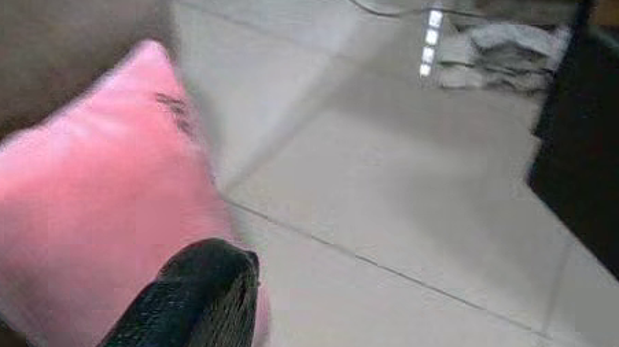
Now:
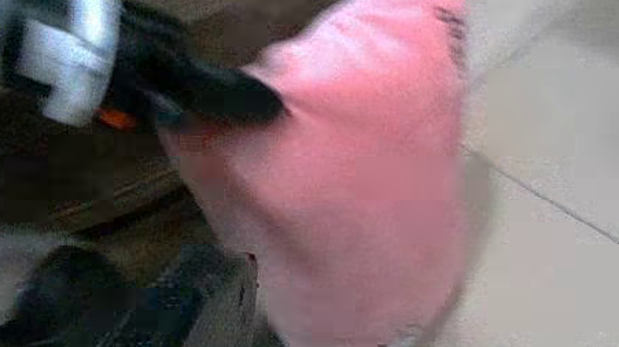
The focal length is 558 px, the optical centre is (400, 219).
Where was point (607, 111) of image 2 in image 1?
[376, 169]
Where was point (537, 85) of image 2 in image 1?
[316, 153]
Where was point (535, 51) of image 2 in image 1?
[311, 124]
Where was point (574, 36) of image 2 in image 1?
[341, 110]
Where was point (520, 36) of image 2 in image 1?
[297, 112]
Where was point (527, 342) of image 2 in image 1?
out of view
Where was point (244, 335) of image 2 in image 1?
on the gripper
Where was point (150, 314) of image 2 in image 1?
on the gripper
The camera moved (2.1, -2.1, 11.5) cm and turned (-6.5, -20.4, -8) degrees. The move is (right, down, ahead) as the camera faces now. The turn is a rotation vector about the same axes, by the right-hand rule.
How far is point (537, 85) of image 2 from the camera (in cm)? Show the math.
Same point in image 1: (316, 153)
Lens distortion: small
Without the rotation = (316, 153) rotated by (6.5, 20.4, 8) degrees = (532, 89)
Shift in x = 532 - 537 = -5 px, too small to triangulate
Depth by eye ~ 87.1 cm
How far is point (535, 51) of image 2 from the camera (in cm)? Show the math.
Same point in image 1: (311, 124)
Lens distortion: small
Without the rotation = (311, 124) rotated by (6.5, 20.4, 8) degrees = (531, 58)
Shift in y = 58 - 51 = 7 px, too small to triangulate
Depth by eye ~ 92.3 cm
